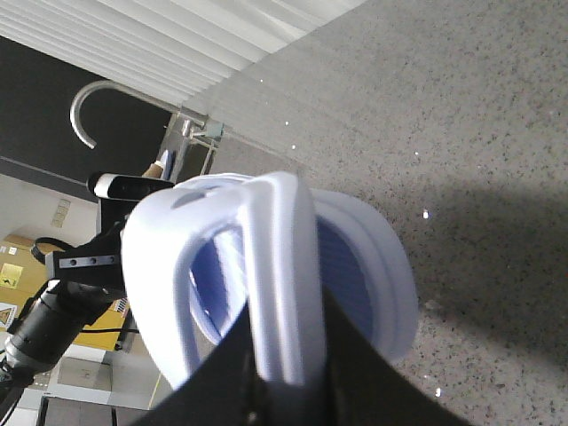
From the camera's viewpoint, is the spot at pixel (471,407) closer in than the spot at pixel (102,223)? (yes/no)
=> yes
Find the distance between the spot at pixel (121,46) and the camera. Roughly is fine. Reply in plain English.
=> 1333 mm from the camera.
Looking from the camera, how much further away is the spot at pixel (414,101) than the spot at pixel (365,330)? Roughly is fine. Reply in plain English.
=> The spot at pixel (414,101) sits 322 mm further back.
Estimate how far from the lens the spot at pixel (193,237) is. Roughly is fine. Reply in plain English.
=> Somewhere near 107 mm.
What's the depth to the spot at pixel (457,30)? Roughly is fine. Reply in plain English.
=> Close to 440 mm.
